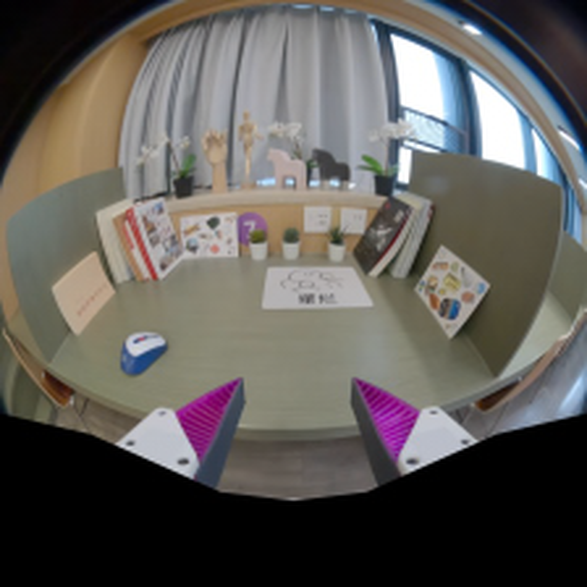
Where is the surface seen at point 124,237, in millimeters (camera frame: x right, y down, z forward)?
(-519, -170, 542)

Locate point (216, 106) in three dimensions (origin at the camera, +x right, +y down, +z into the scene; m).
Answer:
(-0.346, -0.830, 0.710)

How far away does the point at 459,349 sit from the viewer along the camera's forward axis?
0.38 m

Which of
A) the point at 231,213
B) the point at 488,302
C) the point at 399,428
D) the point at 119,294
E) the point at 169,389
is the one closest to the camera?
the point at 399,428

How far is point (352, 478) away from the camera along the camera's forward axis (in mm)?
736

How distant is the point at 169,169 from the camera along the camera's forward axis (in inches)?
32.89

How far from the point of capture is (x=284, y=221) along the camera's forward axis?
2.370ft

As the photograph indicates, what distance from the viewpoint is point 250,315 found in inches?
19.31

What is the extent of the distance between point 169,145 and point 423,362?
1212mm

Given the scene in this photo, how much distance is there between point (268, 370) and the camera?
36.4cm

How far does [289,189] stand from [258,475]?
115.8 cm

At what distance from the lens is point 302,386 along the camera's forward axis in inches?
13.32

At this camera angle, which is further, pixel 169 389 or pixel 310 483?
pixel 310 483

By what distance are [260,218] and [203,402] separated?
26.71 inches

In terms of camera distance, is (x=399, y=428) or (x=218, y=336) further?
(x=218, y=336)

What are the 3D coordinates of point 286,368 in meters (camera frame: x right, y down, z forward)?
(-0.012, 0.126, 0.369)

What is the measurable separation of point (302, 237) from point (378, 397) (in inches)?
26.80

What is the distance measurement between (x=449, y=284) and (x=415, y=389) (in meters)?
0.28

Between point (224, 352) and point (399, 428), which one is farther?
point (224, 352)

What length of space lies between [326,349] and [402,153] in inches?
47.10

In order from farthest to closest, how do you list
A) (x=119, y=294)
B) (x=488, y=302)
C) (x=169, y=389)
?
(x=119, y=294), (x=488, y=302), (x=169, y=389)

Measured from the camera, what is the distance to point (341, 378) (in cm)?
35.0

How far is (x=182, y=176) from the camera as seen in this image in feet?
2.23
